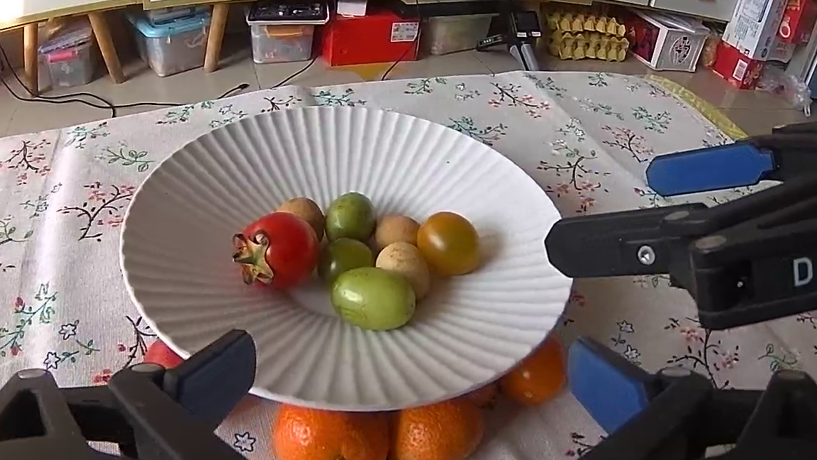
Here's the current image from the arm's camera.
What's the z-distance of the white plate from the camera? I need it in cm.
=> 22.2
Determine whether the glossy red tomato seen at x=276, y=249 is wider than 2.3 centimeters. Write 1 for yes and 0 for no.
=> 1
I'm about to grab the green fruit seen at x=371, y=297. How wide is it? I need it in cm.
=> 3.5
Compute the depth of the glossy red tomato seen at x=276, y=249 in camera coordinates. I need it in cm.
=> 22.1
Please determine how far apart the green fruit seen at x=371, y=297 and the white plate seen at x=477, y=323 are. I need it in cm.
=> 4.7
